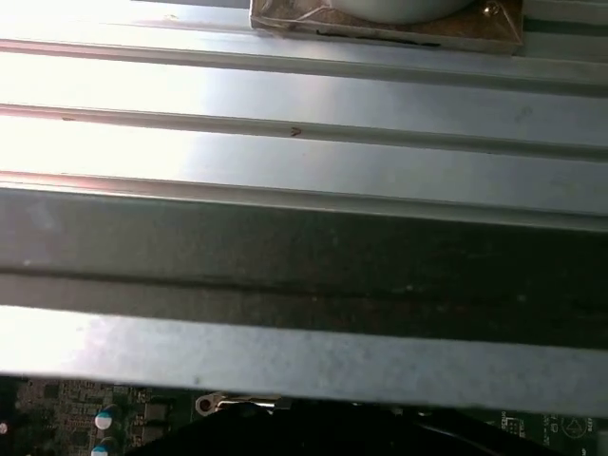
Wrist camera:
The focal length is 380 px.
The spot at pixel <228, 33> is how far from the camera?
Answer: 8.9 inches.
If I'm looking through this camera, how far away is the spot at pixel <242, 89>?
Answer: 8.7 inches.
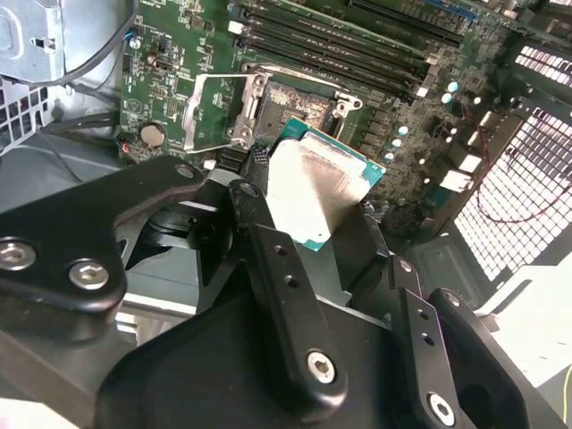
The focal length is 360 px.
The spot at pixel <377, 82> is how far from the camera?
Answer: 11.2 inches.
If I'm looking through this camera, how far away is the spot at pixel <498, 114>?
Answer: 11.2 inches.
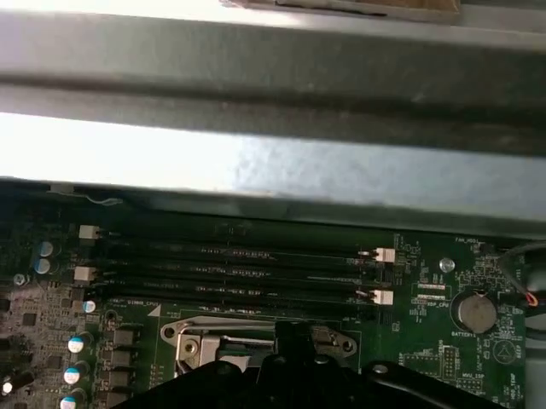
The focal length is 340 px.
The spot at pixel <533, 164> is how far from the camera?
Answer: 1.4 inches.
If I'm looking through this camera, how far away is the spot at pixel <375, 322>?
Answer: 7.1 inches.
